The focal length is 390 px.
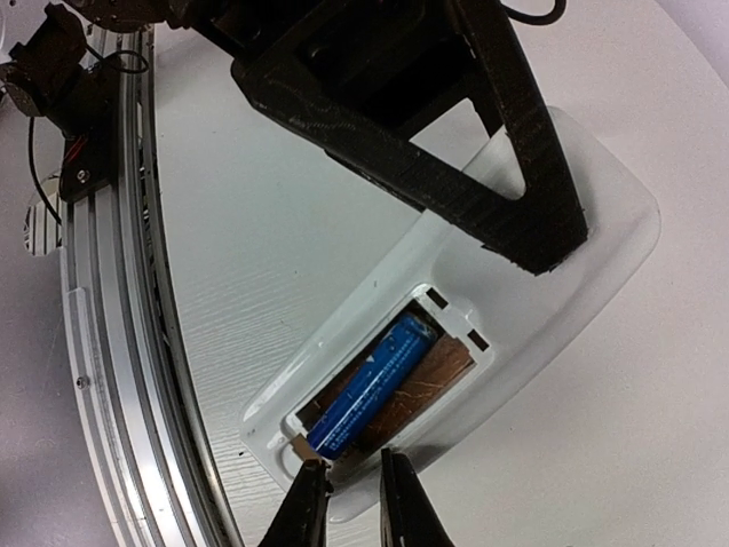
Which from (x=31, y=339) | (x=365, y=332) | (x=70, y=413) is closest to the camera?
(x=365, y=332)

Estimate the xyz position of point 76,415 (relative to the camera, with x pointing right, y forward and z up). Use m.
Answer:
(-0.251, 0.264, -0.124)

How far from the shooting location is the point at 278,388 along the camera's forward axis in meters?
0.105

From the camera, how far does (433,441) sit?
93 mm

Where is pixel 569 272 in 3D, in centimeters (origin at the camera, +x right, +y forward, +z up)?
(4.5, 7.9, 0.0)

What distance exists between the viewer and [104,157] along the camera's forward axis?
32.0 cm

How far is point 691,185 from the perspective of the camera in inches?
11.68

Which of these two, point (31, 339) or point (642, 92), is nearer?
point (31, 339)

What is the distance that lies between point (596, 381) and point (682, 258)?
15.0 cm

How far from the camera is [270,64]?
81 millimetres

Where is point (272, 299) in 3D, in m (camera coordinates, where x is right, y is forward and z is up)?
(-0.069, 0.291, -0.019)

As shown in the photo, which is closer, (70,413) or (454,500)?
(454,500)

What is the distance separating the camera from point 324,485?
3.35 inches

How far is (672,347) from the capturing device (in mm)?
259

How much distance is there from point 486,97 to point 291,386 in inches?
3.88

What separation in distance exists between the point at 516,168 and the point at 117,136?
0.402 metres

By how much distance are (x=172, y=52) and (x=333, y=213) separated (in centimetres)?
30.6

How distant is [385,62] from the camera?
0.085 metres

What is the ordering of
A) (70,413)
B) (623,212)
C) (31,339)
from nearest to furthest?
(623,212) → (70,413) → (31,339)

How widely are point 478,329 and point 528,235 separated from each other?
0.024 metres

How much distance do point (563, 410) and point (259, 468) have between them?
0.229m

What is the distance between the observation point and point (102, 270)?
0.298m

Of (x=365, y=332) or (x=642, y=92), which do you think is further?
(x=642, y=92)
